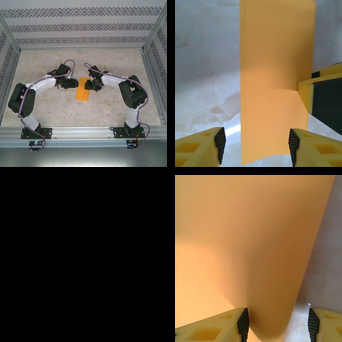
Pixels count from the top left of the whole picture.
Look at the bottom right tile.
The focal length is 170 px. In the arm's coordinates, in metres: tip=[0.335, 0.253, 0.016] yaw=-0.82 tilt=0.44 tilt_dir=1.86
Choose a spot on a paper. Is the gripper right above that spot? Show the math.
Paper: pixel (248, 234)
Spot straight below the gripper: (283, 308)
Error right in the picture ≈ -0.021 m
Error up in the picture ≈ 0.044 m
Picture right, in the arm's axes = (cos(yaw), sin(yaw)) = (cos(-0.82), sin(-0.82)) = (0.682, -0.731)
Picture up, in the arm's axes = (-sin(yaw), cos(yaw)) = (0.731, 0.682)
Move = error right · picture right + error up · picture up = -0.021 · (0.682, -0.731) + 0.044 · (0.731, 0.682) = (0.018, 0.045) m
Goal = tip + move = (0.335, 0.253) + (0.018, 0.045) = (0.353, 0.298) m
Length of the move = √(0.018² + 0.045²) = 0.048 m
Lined up (within 0.02 m)? 0.048 ≥ 0.02, so no
